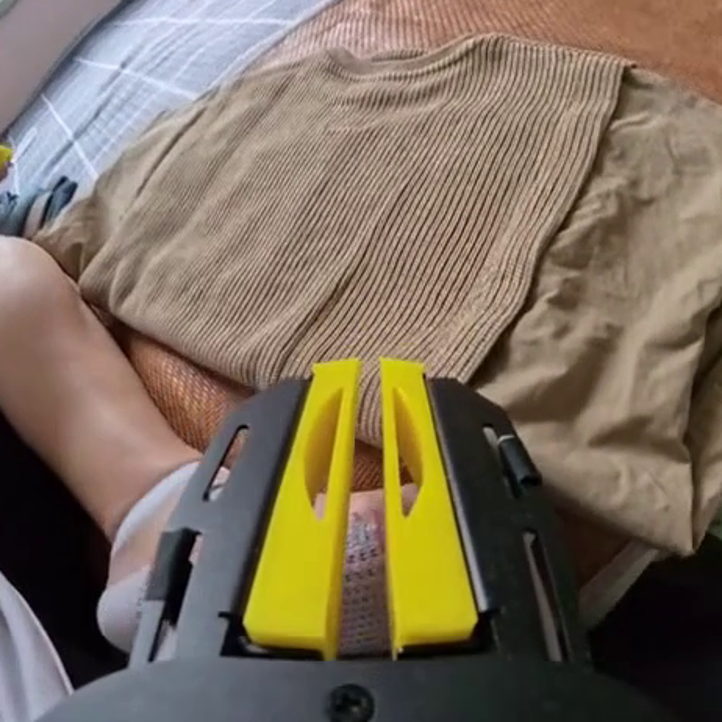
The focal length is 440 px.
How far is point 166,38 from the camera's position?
75.8 centimetres

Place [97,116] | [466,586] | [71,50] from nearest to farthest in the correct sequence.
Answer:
[466,586] → [97,116] → [71,50]

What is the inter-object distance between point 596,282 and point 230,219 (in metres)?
0.289

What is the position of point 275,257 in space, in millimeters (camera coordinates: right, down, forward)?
(-62, -75, 308)

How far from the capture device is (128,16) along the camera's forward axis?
1092mm

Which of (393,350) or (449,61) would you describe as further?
(449,61)

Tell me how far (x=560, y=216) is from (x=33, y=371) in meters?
0.382

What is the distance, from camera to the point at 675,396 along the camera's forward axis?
162mm

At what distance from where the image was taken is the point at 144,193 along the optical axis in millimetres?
422

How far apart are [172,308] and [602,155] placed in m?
0.331

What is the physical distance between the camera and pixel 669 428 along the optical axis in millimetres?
158

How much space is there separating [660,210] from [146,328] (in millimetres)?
381

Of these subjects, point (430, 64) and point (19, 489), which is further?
point (430, 64)

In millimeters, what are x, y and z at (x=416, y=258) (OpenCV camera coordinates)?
(33, -62, 258)

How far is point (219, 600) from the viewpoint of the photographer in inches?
2.39

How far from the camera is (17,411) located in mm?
279

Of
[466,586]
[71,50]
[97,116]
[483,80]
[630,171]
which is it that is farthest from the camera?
[71,50]

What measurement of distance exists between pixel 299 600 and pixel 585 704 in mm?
44

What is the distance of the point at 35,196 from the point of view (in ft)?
1.851

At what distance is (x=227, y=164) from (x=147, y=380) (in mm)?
219

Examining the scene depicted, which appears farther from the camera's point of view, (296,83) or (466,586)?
(296,83)

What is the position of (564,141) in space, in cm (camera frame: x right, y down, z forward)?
(13.4, -14.7, 25.1)

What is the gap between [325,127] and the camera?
1.174ft
